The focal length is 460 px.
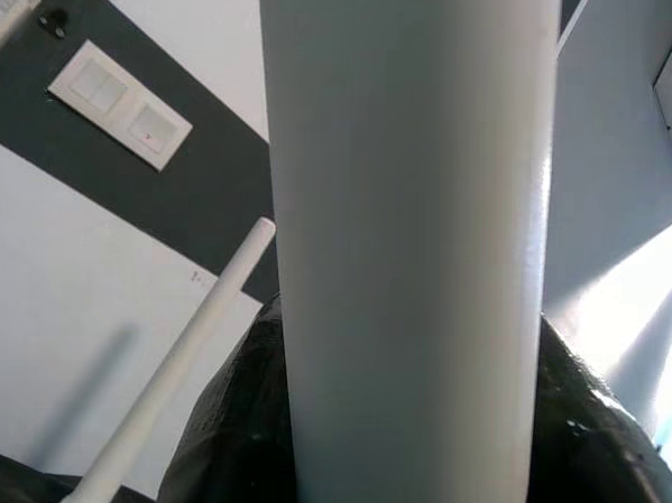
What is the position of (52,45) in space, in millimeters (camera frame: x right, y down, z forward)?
(-307, -223, 487)

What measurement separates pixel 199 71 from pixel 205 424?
59.7 centimetres

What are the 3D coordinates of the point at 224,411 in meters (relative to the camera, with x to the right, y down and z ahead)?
(-0.015, 0.021, 0.060)

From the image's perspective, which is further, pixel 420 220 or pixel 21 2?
pixel 21 2

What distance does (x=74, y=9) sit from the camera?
492mm

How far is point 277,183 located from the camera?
6.5 centimetres

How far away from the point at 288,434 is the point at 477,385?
1.00 inches

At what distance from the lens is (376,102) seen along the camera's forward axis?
5.5 centimetres

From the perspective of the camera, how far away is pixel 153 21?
53.6 centimetres

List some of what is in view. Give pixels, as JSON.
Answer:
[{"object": "slanted leg", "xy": [412, 247]}]

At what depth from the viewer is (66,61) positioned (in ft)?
1.63

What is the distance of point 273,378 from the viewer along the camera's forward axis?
0.06m

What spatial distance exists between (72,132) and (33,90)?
0.179 feet

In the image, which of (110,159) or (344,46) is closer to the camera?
(344,46)

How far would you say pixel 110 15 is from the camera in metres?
0.51

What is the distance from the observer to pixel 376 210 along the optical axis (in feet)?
0.19
